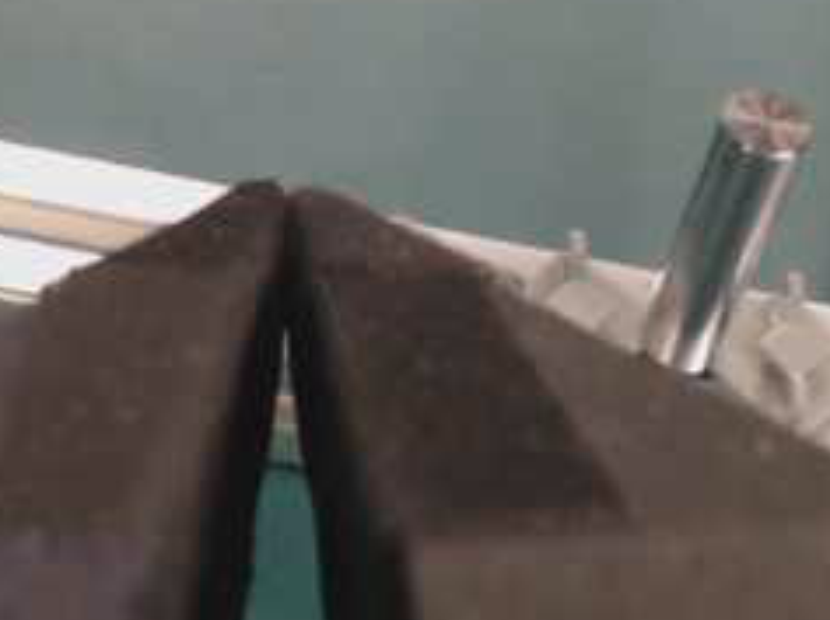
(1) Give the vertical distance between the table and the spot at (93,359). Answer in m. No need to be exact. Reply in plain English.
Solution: Measured up from the table, the spot at (93,359) is at 0.22 m.
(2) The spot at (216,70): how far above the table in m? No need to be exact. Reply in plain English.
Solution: Relative to the table, the height of the spot at (216,70) is 0.00 m.
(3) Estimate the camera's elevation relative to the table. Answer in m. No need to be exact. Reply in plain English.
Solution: The lens's height over the table is 0.29 m.
